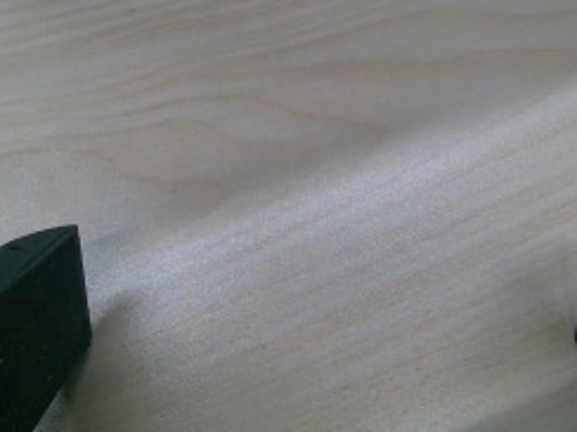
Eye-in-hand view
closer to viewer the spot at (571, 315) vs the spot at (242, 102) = spot at (571, 315)
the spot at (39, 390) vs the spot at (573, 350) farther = spot at (573, 350)
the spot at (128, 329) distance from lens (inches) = 4.7
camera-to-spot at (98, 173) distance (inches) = 5.5
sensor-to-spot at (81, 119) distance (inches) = 5.8
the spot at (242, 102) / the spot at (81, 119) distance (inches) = 1.8
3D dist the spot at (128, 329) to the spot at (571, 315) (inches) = 4.2
